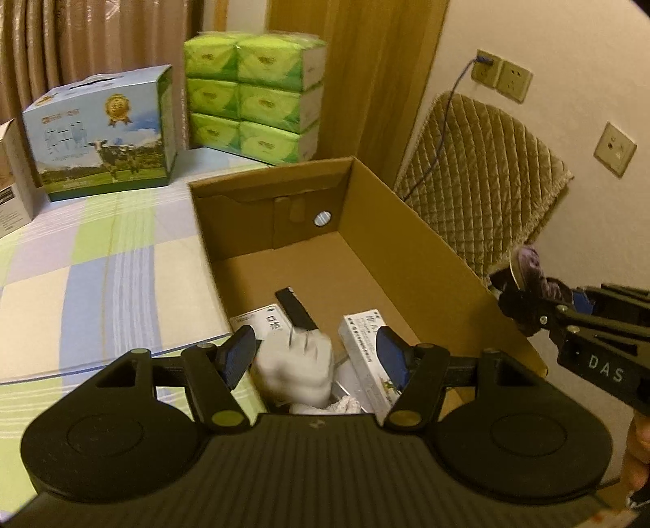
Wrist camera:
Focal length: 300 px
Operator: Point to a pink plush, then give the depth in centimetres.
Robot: Not found.
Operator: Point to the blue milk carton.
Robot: (106, 134)
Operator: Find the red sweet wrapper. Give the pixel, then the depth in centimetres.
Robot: Not in frame.
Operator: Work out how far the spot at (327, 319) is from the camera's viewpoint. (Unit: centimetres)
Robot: 35.3
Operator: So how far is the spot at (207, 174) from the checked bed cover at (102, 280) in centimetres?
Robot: 28.2
